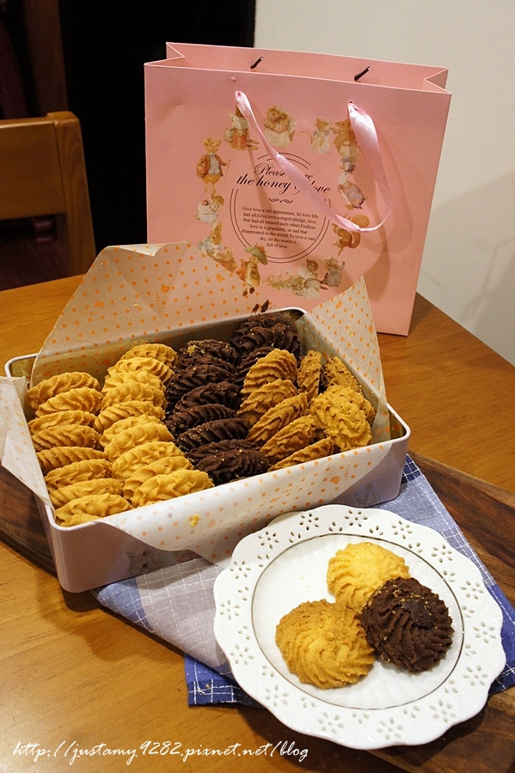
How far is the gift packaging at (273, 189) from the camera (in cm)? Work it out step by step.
Endpoints: (145, 187), (435, 187)
Physical size ~ 30.1 cm
Size in pixels = 435 - 145 = 290 px
Focal length ~ 770 px
Distance = focal length * physical size / size in pixels = 770 * 30.1 / 290 = 79.9 cm
